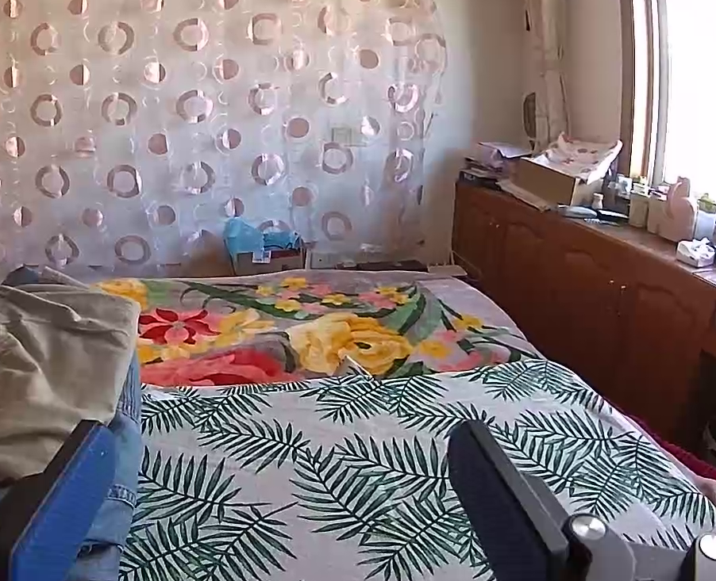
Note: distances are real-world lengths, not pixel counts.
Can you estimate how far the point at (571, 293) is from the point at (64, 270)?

roughly 212cm

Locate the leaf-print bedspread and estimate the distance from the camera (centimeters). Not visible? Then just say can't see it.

(332, 522), 36cm

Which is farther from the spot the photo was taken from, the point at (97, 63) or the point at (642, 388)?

the point at (97, 63)

